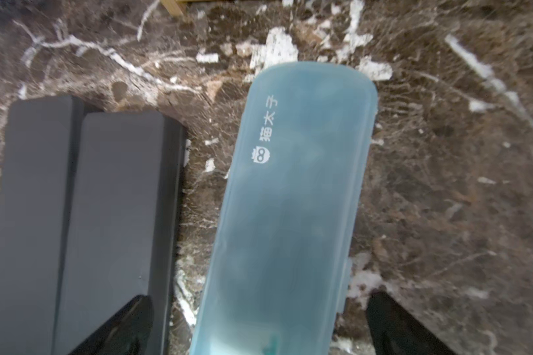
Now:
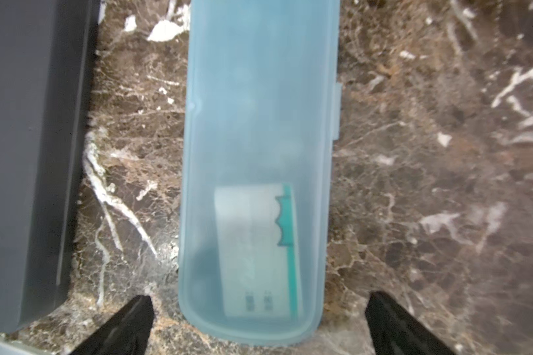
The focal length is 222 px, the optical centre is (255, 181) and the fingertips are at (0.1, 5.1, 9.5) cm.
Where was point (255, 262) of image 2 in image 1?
out of view
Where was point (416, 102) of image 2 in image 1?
[505, 230]
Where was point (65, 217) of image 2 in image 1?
[163, 338]
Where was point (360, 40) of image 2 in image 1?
[431, 168]
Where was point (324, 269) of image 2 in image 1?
out of view
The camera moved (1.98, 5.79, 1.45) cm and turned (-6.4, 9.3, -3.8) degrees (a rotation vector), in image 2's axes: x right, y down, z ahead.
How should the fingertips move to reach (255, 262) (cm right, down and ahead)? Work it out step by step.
Match in image 1: out of view, so can't triangulate
Estimated depth ≈ 11.0 cm
Right of the camera ≈ 0.0 cm
Down from the camera ≈ 3.7 cm
From the fingertips = (right, down, depth) - fingertips = (0.0, 3.7, 11.0) - (0.1, 5.1, 9.5) = (-0.1, -1.4, 1.5) cm
Between the fingers? no
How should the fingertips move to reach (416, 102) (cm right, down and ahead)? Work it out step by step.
Match in image 1: (505, 230)
Lens distortion: small
With the camera's turn undone = (505, 230) rotated by (6.4, -9.3, 3.8) degrees = (429, 212)
Shift in y = 212 - 102 = 110 px
Pixels from centre = 212 - 181 = 31 px
Depth = (focal length × move down - pixels from centre × move ahead) / shift = (222 × 5.79 - 31 × 1.45) / 110 = (1285.38 - 44.95) / 110 = 1240.43 / 110 = 11.3 cm
Right of the camera ≈ 8.2 cm
Down from the camera ≈ -3.8 cm
From the fingertips = (right, down, depth) - fingertips = (8.2, -3.8, 11.3) - (0.1, 5.1, 9.5) = (8.1, -8.9, 1.8) cm
Between the fingers? no
